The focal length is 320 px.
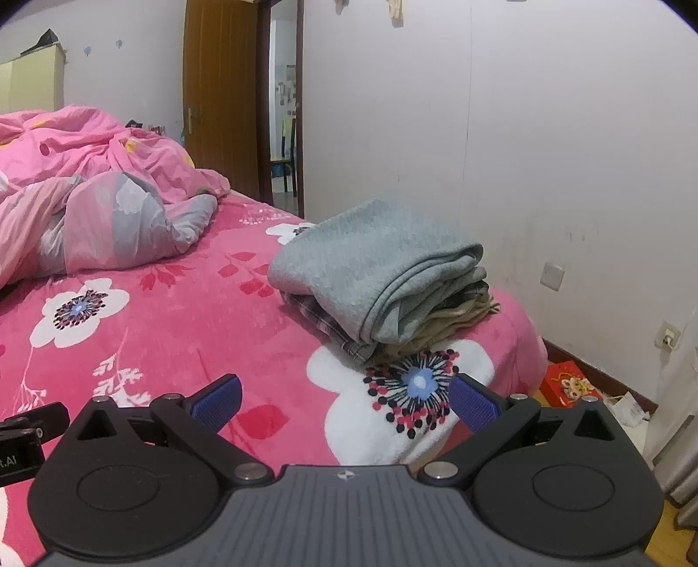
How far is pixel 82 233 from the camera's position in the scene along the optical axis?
0.57 m

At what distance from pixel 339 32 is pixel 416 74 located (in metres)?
0.65

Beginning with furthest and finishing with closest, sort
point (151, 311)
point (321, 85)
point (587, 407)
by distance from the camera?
point (321, 85) → point (151, 311) → point (587, 407)

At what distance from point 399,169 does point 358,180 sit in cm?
30.5

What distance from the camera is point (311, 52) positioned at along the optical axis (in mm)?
1599

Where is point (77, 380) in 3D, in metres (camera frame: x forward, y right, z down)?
(0.330, -0.375, 0.112)

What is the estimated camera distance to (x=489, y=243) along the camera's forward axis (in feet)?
3.94

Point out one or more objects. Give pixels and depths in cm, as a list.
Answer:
- red box (567, 384): 90.1 cm
- grey garment (380, 266): 38.1 cm
- white wall (524, 131): 92.3 cm

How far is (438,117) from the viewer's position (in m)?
1.18

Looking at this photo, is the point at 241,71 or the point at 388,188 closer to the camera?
the point at 388,188

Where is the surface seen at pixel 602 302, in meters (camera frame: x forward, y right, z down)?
(0.881, 0.888, 0.009)

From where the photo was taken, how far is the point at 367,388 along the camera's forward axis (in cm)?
34.6

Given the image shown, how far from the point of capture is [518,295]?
1.16 meters

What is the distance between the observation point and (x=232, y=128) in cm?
218.4

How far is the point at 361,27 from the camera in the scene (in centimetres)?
125.7

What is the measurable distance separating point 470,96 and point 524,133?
268mm

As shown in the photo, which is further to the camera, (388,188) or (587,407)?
(388,188)

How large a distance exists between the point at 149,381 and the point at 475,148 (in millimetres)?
1271
